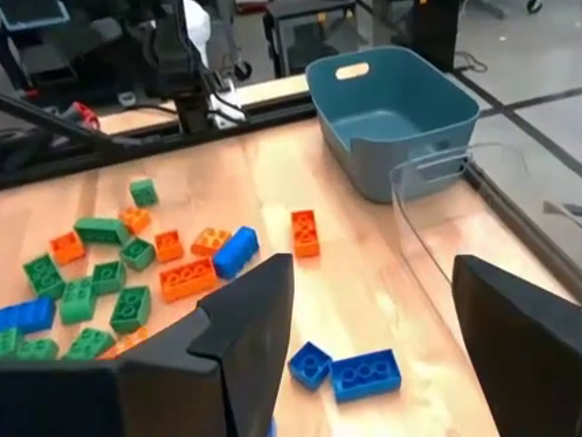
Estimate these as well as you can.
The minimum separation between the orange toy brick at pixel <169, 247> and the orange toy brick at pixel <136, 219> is 1.6 inches.
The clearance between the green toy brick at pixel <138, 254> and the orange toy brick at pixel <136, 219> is 1.0 inches.
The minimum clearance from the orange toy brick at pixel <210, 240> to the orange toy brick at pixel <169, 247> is 0.4 inches.
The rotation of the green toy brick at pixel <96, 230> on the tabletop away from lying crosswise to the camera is 10°.
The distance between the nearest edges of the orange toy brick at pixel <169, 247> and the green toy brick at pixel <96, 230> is 1.7 inches.
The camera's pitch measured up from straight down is 47°.
